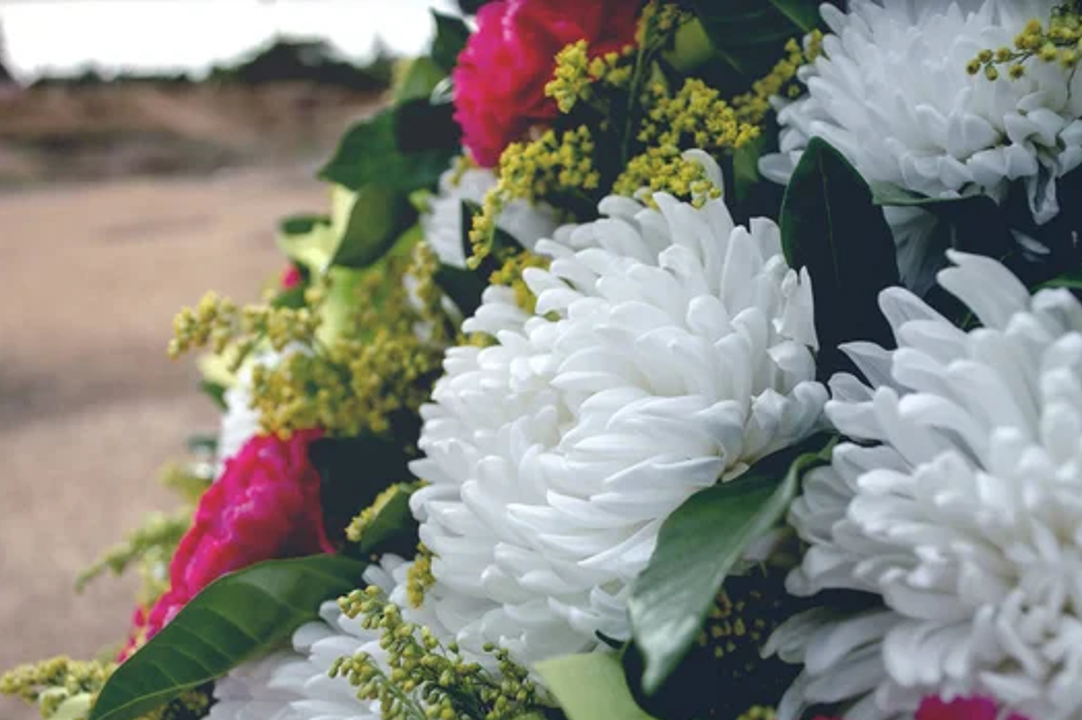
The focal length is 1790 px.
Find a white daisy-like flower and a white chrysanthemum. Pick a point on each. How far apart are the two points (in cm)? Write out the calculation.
White daisy-like flower: at (608, 417), depth ≈ 36.9 cm
White chrysanthemum: at (1023, 522), depth ≈ 32.7 cm
Gap in the image plane ≈ 7.8 cm
Depth gap = 36.9 - 32.7 = 4.2 cm
Distance = sqrt(gap in the image plane^2 + depth gap^2) = sqrt(7.8^2 + 4.2^2) = 8.9 cm
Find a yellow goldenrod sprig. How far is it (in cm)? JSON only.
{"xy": [430, 683], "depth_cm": 38.3}
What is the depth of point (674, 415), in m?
0.362
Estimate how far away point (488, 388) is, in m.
0.398
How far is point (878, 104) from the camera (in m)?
0.394
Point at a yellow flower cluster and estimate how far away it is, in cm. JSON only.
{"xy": [335, 357], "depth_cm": 52.2}
